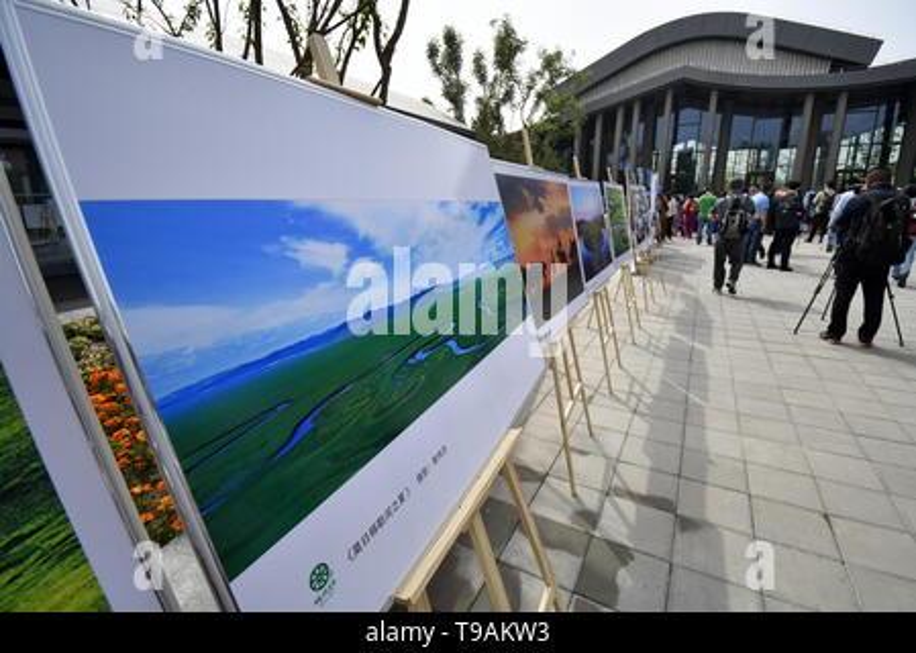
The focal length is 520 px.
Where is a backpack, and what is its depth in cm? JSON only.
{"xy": [884, 233], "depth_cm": 473.5}
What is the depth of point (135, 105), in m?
1.381
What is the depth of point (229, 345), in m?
1.458
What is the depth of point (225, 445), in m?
1.445
